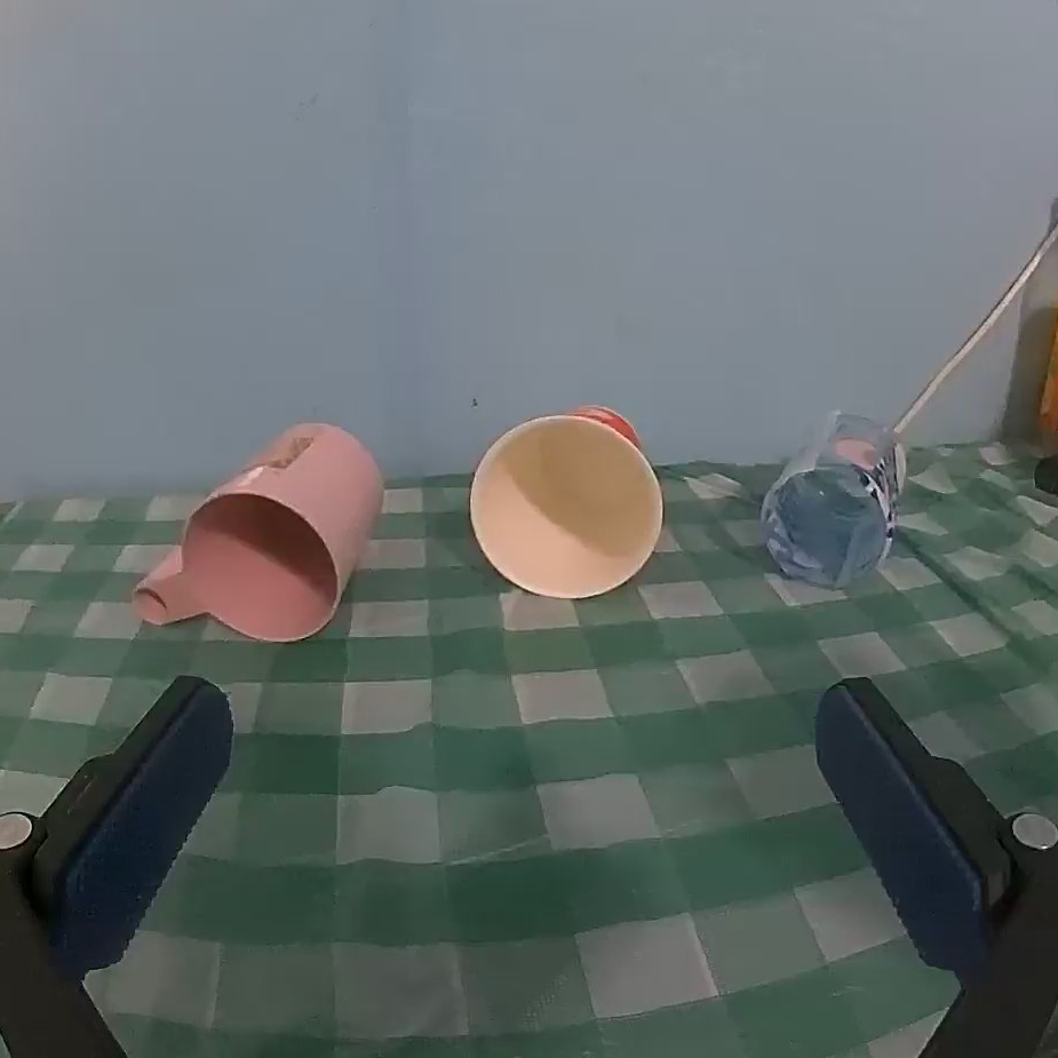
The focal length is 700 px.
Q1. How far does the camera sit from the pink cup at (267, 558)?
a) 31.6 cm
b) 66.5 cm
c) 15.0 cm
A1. a

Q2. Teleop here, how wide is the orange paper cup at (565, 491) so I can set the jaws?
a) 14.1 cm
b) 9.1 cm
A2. b

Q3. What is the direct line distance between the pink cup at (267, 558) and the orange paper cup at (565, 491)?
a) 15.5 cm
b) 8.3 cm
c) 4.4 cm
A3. a

